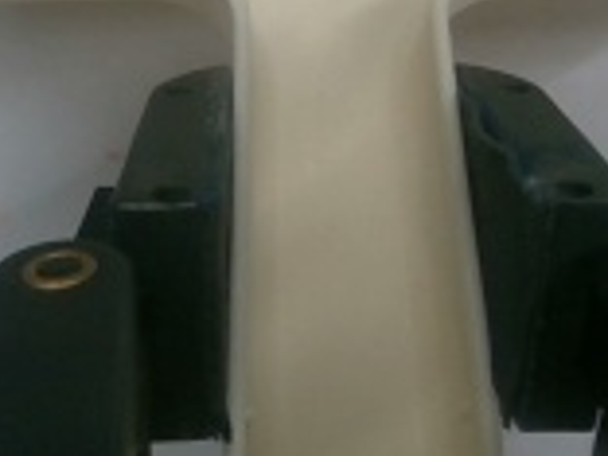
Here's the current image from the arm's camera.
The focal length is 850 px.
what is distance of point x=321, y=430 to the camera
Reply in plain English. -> Point x=321, y=430 is at a depth of 3.8 inches.
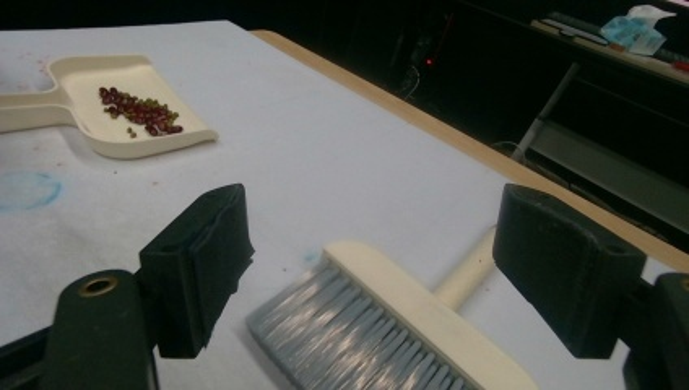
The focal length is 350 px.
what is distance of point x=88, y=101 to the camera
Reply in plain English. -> Point x=88, y=101 is at a depth of 13.4 inches.
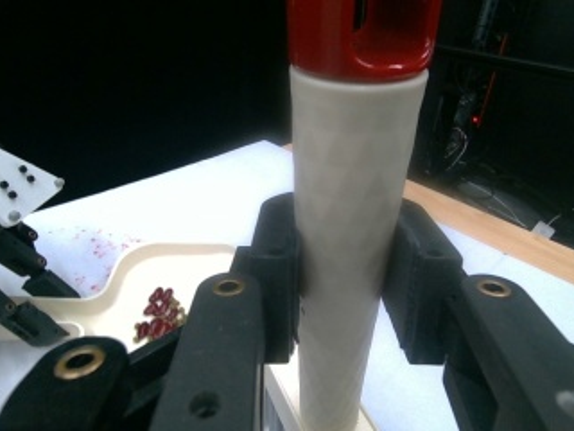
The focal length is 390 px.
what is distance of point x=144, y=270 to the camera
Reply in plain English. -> Point x=144, y=270 is at a depth of 14.3 inches.
